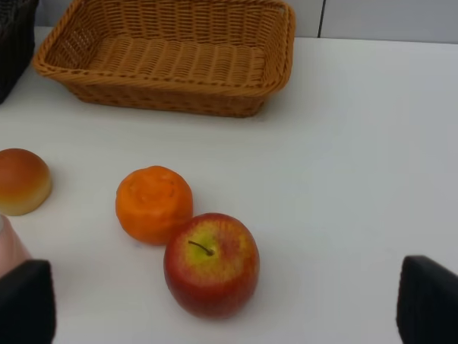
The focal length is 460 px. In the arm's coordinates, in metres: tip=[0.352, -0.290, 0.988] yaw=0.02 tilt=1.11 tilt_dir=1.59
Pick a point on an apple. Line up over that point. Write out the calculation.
Apple: at (211, 264)
Going straight down, the gripper lands: below the picture
Gap right in the picture ≈ -0.008 m
Gap up in the picture ≈ 0.114 m
Picture right, in the arm's axes = (cos(yaw), sin(yaw)) = (cos(0.02), sin(0.02)) = (1.000, 0.020)
Picture up, in the arm's axes = (-sin(yaw), cos(yaw)) = (-0.020, 1.000)
Move = gap right · picture right + gap up · picture up = -0.008 · (1.000, 0.020) + 0.114 · (-0.020, 1.000) = (-0.010, 0.114) m
Target = tip + move = (0.352, -0.290) + (-0.010, 0.114) = (0.342, -0.176) m
Distance to move = √((-0.010)² + 0.114²) = 0.114 m
Already lined up (within 0.02 m)? 0.114 ≥ 0.02, so no
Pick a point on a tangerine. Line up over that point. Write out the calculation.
Tangerine: at (153, 203)
Going straight down, the gripper lands: below the picture
Gap right in the picture ≈ -0.058 m
Gap up in the picture ≈ 0.182 m
Picture right, in the arm's axes = (cos(yaw), sin(yaw)) = (cos(0.02), sin(0.02)) = (1.000, 0.020)
Picture up, in the arm's axes = (-sin(yaw), cos(yaw)) = (-0.020, 1.000)
Move = gap right · picture right + gap up · picture up = -0.058 · (1.000, 0.020) + 0.182 · (-0.020, 1.000) = (-0.062, 0.181) m
Target = tip + move = (0.352, -0.290) + (-0.062, 0.181) = (0.290, -0.109) m
Distance to move = √((-0.062)² + 0.181²) = 0.191 m
Already lined up (within 0.02 m)? 0.191 ≥ 0.02, so no
